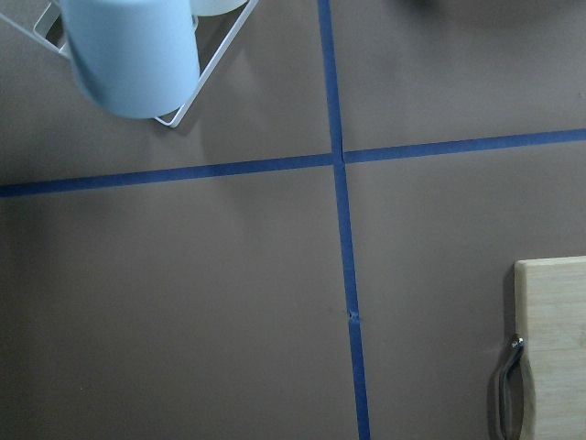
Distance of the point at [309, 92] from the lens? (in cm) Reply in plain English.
Relative to the camera, the point at [309, 92] sits at a depth of 35.3 cm.

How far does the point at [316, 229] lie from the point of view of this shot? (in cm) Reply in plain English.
In this image, the depth of the point at [316, 229] is roughly 35.9 cm.

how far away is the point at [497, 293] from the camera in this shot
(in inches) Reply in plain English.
In camera coordinates, the point at [497, 293] has a depth of 14.3 in.

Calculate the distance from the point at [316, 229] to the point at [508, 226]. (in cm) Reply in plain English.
The segment joining the point at [316, 229] and the point at [508, 226] has a length of 16.3 cm.

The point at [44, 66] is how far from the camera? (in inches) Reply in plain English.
From the lens, the point at [44, 66] is about 13.8 in away.

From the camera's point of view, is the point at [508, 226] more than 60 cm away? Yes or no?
No.

